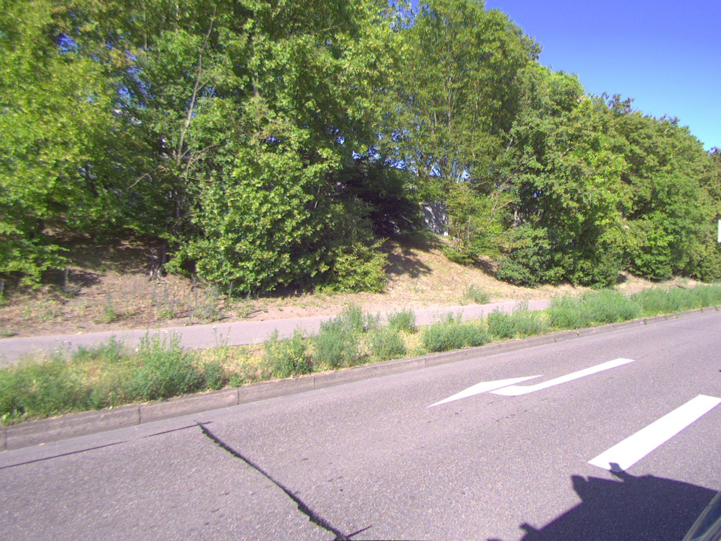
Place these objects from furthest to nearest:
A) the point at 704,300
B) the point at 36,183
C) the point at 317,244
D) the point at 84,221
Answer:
the point at 704,300 > the point at 317,244 > the point at 84,221 > the point at 36,183

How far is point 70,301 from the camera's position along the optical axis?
8.71 metres

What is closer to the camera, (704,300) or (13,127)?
(13,127)

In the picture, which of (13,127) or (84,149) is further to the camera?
(84,149)

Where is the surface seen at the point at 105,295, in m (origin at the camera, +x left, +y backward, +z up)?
(5.12, -9.23, -0.49)

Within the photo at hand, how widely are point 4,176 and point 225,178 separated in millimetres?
4101

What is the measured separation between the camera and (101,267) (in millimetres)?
10053

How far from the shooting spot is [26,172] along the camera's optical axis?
26.3 feet

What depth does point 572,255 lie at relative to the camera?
1982 centimetres

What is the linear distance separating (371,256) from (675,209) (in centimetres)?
2249

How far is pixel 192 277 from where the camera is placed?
10899 millimetres

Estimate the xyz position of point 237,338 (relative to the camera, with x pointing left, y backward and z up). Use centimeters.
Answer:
(206, -760, -109)

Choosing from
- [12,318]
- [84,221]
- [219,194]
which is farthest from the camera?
[219,194]

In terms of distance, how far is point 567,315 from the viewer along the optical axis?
32.5ft

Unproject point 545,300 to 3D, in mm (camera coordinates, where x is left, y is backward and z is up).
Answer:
(-6639, -15771, -1034)

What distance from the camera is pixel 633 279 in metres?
25.6

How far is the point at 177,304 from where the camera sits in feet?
31.3

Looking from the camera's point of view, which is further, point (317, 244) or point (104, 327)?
point (317, 244)

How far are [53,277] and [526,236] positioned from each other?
608 inches

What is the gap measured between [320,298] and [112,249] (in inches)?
200

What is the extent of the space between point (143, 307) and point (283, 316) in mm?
2788

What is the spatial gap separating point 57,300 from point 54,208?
8.22ft

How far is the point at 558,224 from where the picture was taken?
19452mm
